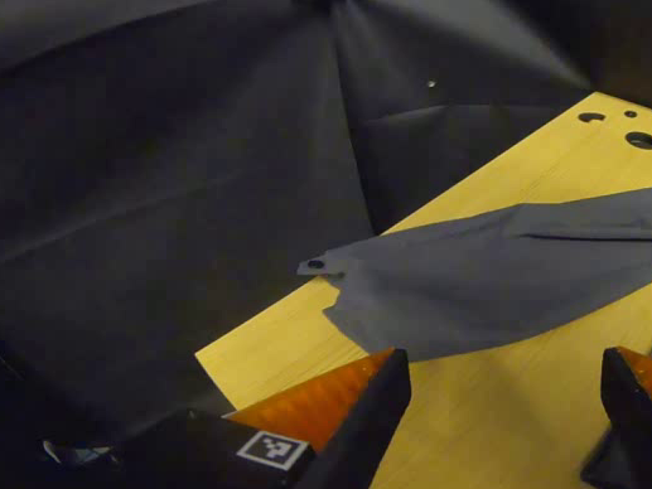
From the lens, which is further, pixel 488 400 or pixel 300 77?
pixel 300 77

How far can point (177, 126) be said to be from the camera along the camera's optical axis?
23.82 inches

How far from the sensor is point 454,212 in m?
0.417

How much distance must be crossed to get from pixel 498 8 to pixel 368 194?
479mm

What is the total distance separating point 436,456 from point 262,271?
60.9 cm

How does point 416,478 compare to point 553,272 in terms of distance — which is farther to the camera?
point 553,272

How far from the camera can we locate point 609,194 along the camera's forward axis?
374 millimetres

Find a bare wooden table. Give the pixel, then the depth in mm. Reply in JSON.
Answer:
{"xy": [510, 459], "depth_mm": 213}

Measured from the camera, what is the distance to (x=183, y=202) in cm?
67.7

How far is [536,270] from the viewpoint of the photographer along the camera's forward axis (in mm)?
319

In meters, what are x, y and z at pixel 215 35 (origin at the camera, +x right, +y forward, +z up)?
(-0.208, 0.543, 0.335)

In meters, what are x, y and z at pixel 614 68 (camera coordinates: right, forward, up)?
(0.459, 0.480, 0.334)

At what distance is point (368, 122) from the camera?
0.726 m

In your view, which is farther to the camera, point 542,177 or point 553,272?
point 542,177

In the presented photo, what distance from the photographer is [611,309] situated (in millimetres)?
267

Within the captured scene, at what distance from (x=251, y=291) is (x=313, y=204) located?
0.774ft

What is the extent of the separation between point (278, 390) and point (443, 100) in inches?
25.89

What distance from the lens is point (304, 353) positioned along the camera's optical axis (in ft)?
1.051
